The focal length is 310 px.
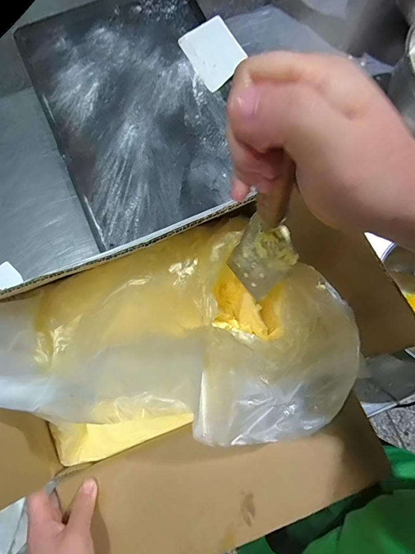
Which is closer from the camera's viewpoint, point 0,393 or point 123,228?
point 0,393

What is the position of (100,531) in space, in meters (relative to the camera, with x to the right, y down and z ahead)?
(-0.119, 0.283, 0.324)

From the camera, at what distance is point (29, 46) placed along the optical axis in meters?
0.657

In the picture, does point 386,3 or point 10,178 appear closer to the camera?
point 10,178

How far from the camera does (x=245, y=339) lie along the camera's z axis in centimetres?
40.0

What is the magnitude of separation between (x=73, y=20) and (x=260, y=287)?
2.443 feet

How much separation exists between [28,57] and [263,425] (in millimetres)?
810

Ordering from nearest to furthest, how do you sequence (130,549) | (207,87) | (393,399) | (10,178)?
(130,549)
(393,399)
(10,178)
(207,87)

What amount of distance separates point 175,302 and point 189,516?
0.788ft

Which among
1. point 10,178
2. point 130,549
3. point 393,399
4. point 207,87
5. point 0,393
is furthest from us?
point 207,87

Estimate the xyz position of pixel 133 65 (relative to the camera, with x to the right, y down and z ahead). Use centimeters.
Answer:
(-15.8, -44.1, 68.0)

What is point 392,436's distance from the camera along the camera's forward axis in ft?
4.003

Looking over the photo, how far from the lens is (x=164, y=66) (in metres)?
0.687

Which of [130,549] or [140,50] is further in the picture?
[140,50]

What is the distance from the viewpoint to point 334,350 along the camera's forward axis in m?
0.335

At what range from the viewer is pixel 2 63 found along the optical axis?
1.528m

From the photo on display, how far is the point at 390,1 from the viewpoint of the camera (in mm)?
704

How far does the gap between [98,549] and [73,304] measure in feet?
0.943

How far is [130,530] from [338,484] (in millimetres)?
238

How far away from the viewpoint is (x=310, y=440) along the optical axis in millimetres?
364

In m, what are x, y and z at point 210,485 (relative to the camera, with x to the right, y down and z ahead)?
(0.003, 0.240, 0.347)

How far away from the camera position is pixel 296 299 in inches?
15.33

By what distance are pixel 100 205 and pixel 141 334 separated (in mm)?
379
